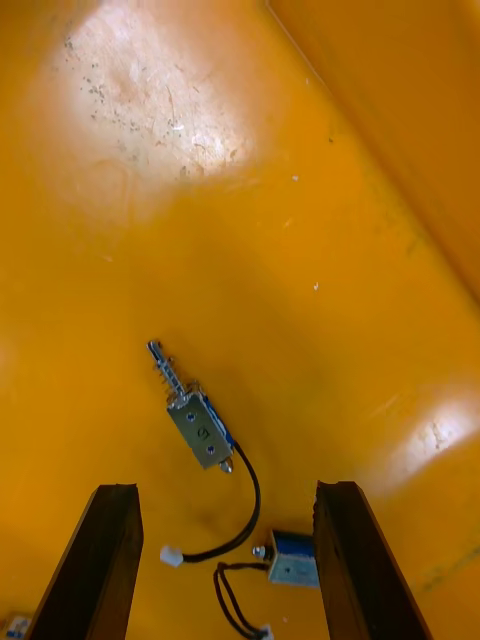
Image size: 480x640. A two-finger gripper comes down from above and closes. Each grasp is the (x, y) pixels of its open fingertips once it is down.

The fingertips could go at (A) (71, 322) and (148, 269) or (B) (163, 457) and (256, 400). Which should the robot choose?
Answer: B

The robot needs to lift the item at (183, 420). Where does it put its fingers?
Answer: [[148, 418], [226, 371]]

